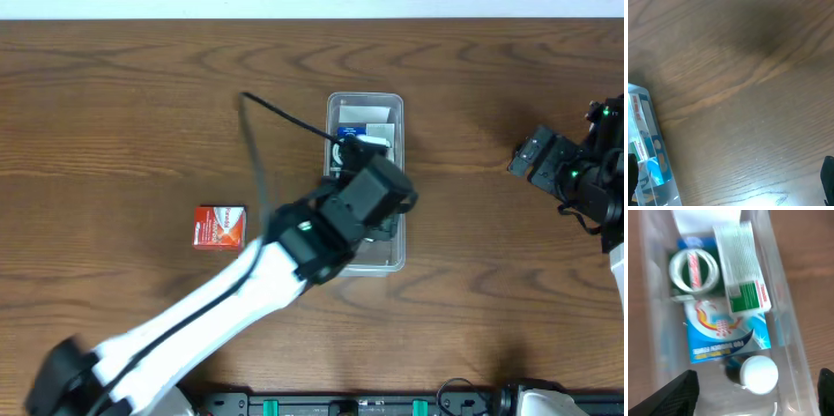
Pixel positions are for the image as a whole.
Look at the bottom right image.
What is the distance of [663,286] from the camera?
286 mm

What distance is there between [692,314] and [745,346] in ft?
0.26

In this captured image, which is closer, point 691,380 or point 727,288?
point 691,380

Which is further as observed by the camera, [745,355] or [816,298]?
[816,298]

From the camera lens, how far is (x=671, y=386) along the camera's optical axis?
79mm

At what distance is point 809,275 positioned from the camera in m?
0.30

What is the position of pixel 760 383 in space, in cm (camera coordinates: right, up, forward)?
(3.1, -7.3, 18.9)

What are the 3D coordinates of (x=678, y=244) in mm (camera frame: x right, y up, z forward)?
(-72, 95, 268)

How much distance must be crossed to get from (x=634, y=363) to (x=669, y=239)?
19.0cm

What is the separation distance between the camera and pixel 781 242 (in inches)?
12.27

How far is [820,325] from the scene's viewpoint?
28.0cm

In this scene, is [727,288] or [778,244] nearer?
[727,288]

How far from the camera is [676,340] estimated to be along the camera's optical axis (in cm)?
26.8

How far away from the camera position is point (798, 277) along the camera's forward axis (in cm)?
29.8

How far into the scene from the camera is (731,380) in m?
0.26

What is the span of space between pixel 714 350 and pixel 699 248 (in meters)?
0.13

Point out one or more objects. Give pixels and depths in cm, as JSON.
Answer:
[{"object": "tape roll", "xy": [693, 270], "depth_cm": 23.4}, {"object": "blue packet", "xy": [727, 336], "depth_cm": 23.8}]

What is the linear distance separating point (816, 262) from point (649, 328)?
0.28 m
